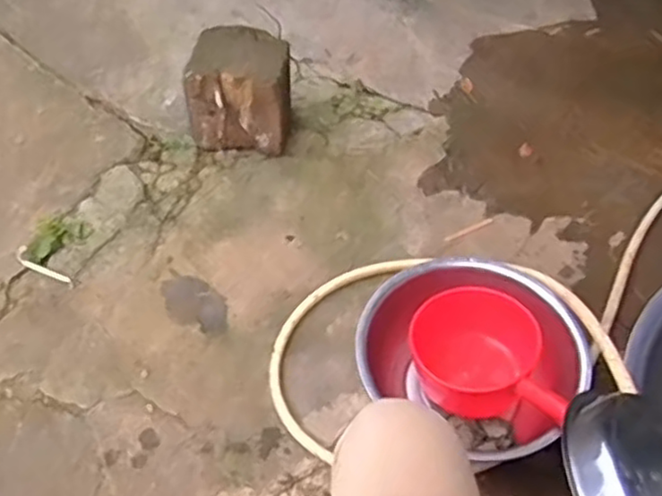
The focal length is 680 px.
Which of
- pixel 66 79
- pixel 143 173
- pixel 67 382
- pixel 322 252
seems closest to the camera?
pixel 67 382

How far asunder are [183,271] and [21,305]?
0.283m

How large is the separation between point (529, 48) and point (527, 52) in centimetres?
2.3

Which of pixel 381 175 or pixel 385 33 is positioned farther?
pixel 385 33

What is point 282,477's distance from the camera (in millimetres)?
1034

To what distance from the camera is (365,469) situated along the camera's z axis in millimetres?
499

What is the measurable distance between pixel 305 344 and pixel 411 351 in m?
0.192

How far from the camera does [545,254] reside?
51.75 inches

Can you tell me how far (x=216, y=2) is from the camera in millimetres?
1832

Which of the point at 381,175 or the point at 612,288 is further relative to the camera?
the point at 381,175

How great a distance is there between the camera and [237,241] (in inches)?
52.54

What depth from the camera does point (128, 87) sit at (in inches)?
63.64

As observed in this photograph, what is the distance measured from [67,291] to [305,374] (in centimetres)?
46.8

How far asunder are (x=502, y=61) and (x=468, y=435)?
41.81 inches

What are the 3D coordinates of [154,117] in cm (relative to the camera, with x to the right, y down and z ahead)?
(-39.6, -29.3, 155.1)

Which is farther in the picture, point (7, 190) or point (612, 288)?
point (7, 190)

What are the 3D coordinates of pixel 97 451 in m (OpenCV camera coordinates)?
(-0.362, 0.316, 1.073)

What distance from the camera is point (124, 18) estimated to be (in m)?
1.798

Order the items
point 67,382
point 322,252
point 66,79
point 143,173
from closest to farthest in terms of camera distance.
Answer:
1. point 67,382
2. point 322,252
3. point 143,173
4. point 66,79

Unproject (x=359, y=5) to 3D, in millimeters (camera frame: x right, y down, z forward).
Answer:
(79, -665, 1869)

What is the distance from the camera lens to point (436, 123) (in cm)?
157.7

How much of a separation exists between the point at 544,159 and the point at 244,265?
0.702 metres

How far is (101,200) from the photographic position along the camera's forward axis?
1390 millimetres
